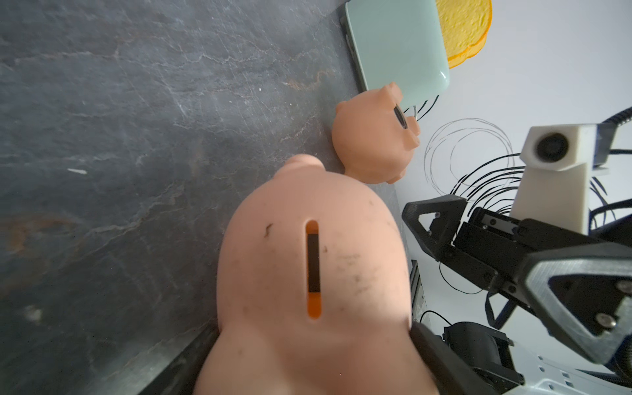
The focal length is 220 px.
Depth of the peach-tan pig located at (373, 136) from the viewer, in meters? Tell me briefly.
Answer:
The z-distance from the camera to the peach-tan pig located at (373, 136) is 0.262 m.
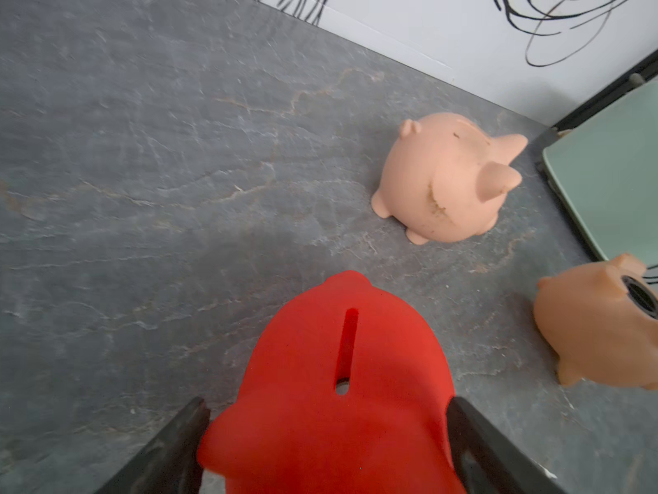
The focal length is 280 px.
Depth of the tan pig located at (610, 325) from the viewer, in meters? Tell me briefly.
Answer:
The z-distance from the camera to the tan pig located at (610, 325) is 0.254 m.
